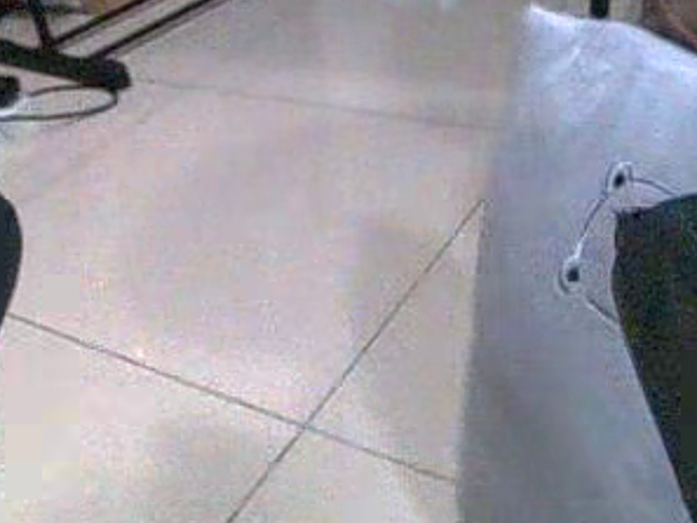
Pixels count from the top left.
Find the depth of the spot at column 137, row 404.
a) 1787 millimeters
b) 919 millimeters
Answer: b) 919 millimeters
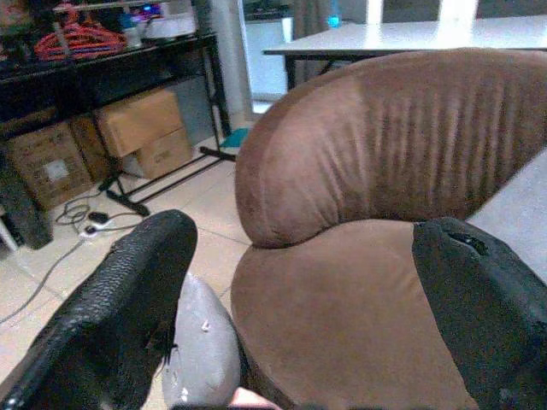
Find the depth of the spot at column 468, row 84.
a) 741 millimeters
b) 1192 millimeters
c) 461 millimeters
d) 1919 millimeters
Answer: a) 741 millimeters
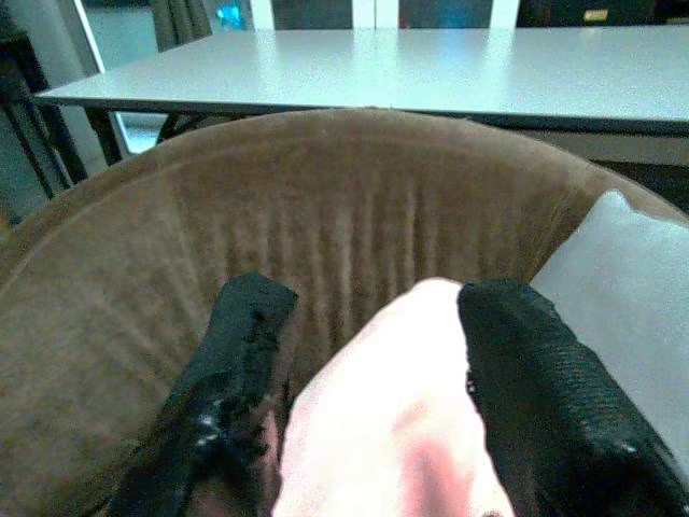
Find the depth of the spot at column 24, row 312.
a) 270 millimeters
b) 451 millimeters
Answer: b) 451 millimeters
